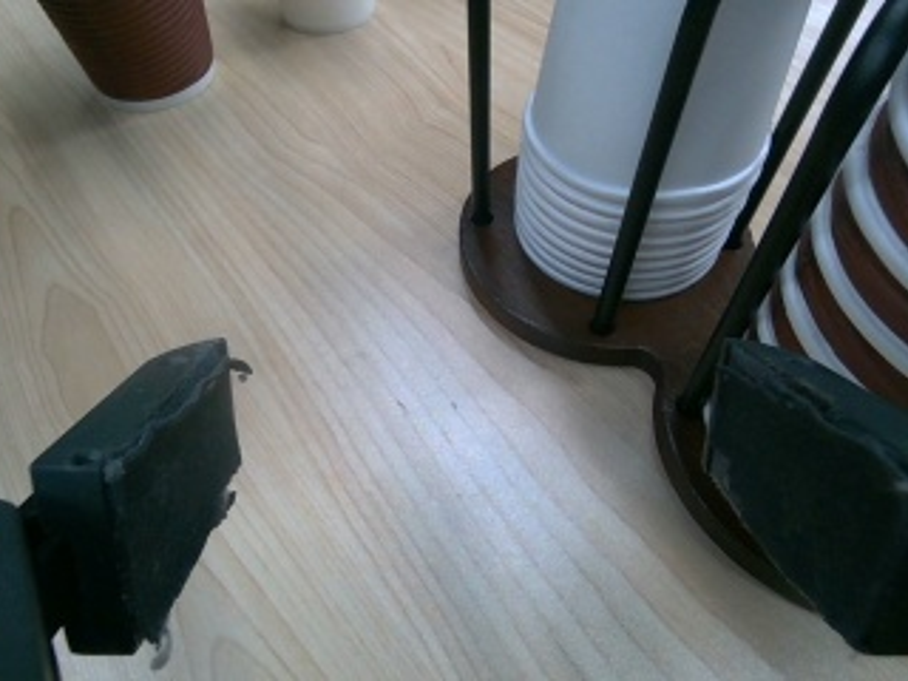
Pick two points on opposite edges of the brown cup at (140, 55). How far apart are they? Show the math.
Actual size ≈ 6.3 cm
Endpoints: (75, 55), (211, 55)
Size in pixels = 211 - 75 = 136 px
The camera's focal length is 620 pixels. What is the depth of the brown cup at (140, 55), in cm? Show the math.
Distance from the camera = focal length × actual size / size in pixels = 620 × 6.3 / 136 = 28.7 cm
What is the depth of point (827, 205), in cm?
12.6
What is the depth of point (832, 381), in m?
0.078
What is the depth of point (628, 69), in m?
0.154
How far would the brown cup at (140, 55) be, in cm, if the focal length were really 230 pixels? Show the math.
Distance from the camera = focal length × actual size / size in pixels = 230 × 6.3 / 136 = 10.7 cm
